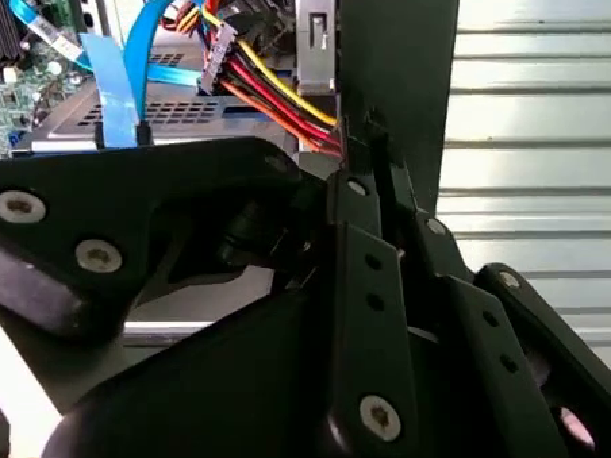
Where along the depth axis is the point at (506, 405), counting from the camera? The depth is 7.7 cm.
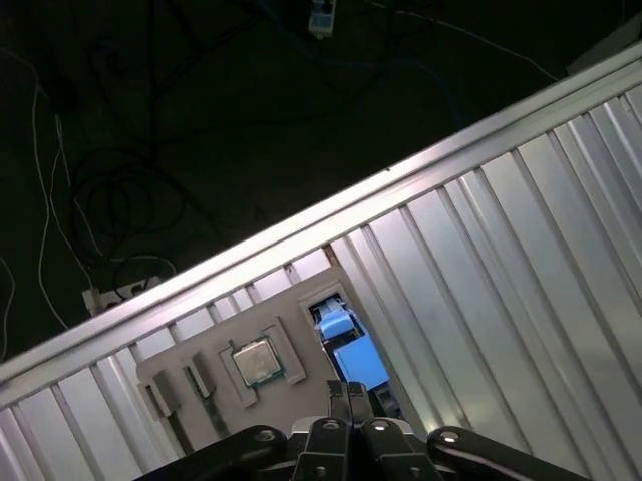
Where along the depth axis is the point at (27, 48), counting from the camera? The depth is 120.2 cm.
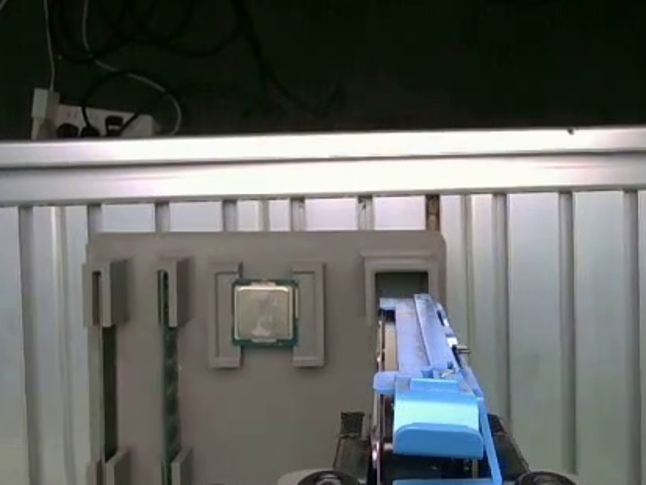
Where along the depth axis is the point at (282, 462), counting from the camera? The depth is 37.4 cm.
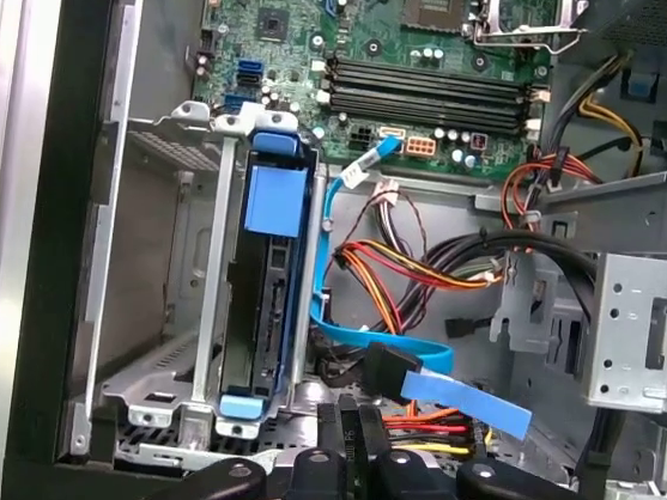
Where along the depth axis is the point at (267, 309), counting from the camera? The depth is 19.4 cm.
